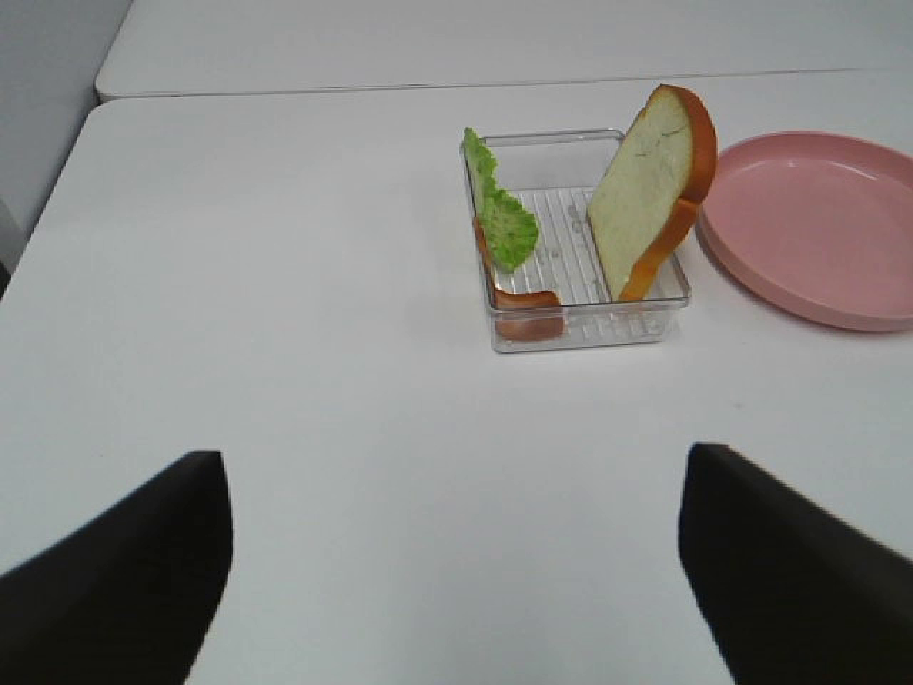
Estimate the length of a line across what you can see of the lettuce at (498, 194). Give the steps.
True size ≈ 9.8 cm
Opposite edges: (480, 139), (521, 263)
Apparent size = √((521 - 480)² + (263 - 139)²) = 131 px
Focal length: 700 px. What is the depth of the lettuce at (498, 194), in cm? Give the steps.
Depth = focal length × true size / apparent size = 700 × 9.8 / 131 = 52.4 cm
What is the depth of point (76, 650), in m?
0.073
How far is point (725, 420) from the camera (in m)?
0.452
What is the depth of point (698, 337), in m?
0.497
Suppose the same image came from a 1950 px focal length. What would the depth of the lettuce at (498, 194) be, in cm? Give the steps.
Depth = focal length × true size / apparent size = 1950 × 9.8 / 131 = 145.9 cm
